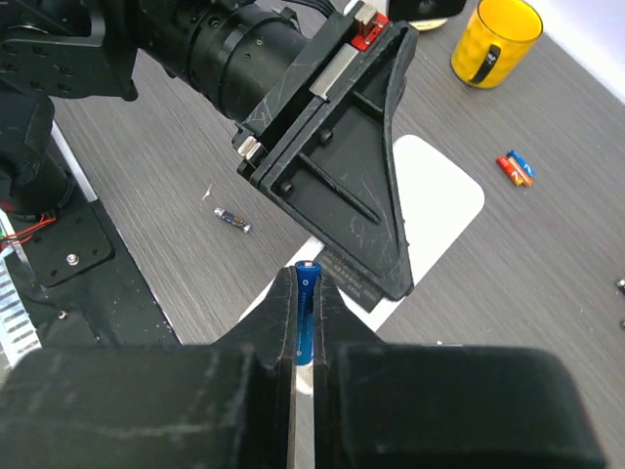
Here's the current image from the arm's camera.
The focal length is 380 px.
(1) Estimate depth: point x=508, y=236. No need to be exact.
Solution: 45 cm
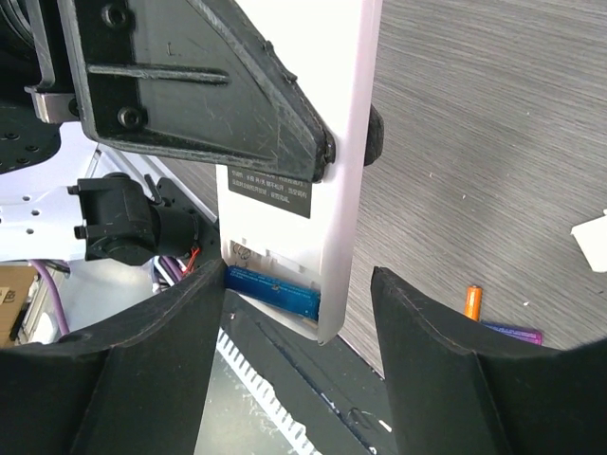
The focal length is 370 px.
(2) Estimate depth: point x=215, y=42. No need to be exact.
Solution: 10 cm
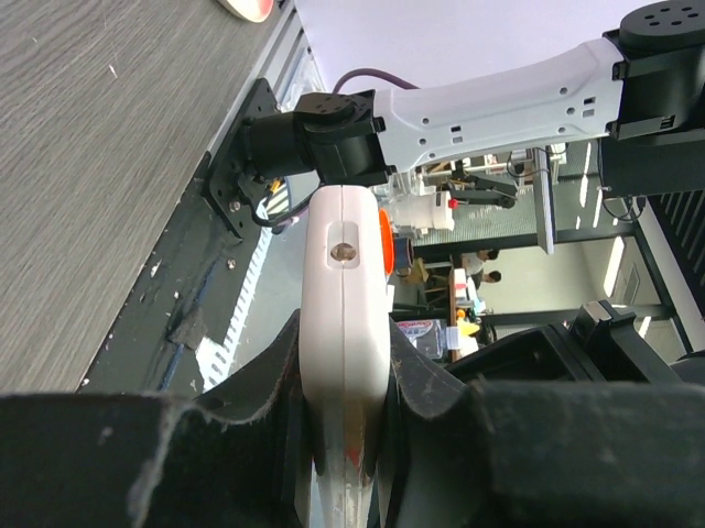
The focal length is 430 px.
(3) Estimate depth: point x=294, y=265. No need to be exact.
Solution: 55 cm
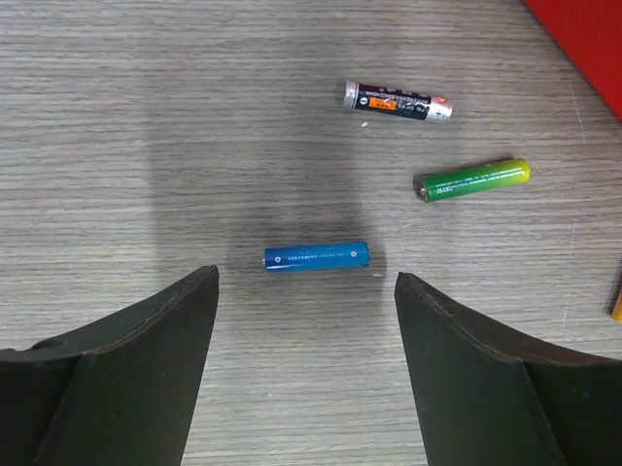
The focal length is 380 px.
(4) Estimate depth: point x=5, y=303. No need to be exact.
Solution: 16 cm
